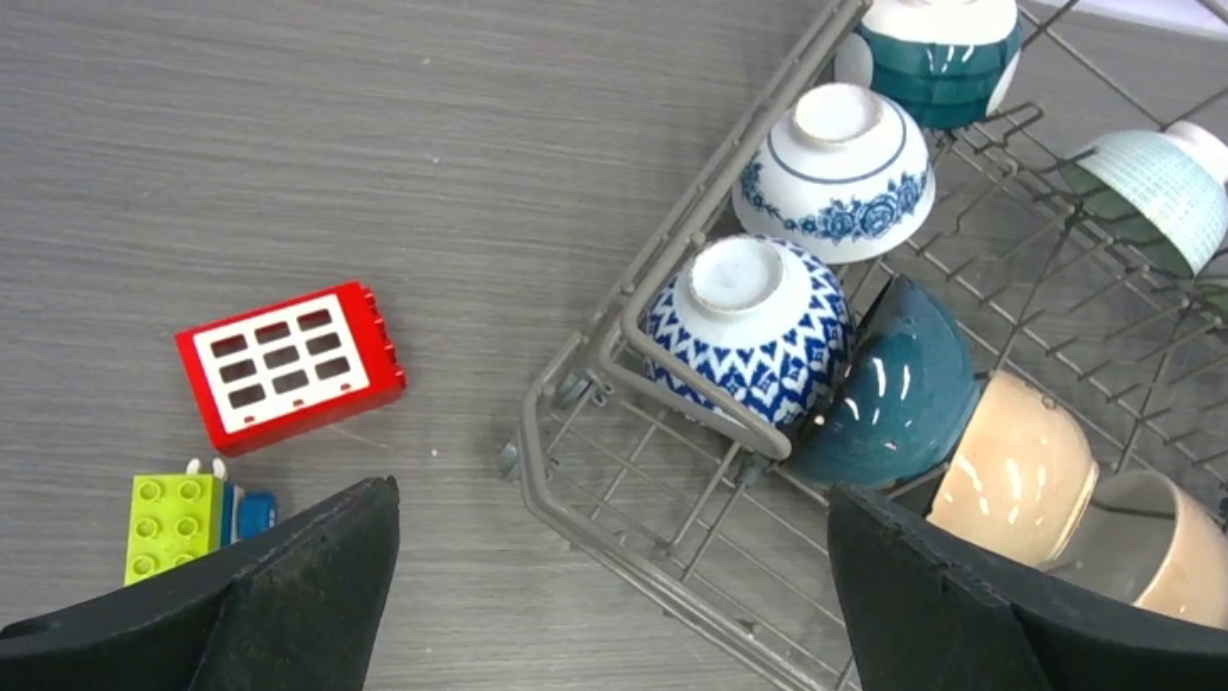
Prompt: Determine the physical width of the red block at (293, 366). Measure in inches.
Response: 2.7 inches.

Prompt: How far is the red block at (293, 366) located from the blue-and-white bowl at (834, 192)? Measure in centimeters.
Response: 30.1 centimeters.

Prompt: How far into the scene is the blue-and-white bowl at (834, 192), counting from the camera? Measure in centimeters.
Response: 39.1 centimeters.

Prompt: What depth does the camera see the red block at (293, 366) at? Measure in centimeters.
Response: 37.7 centimeters.

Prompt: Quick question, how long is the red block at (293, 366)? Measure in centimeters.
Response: 9.8 centimeters.

